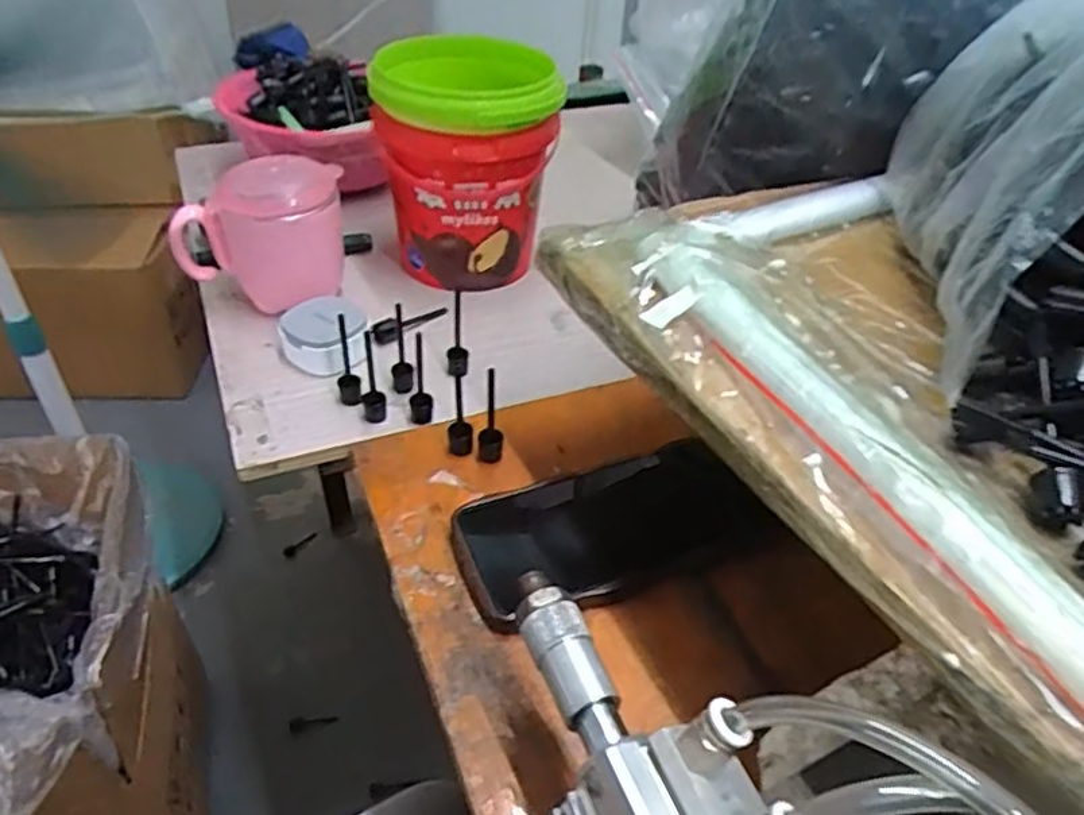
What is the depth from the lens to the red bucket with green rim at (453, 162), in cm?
58.6
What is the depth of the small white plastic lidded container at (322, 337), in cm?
51.8
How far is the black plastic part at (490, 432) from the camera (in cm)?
44.2
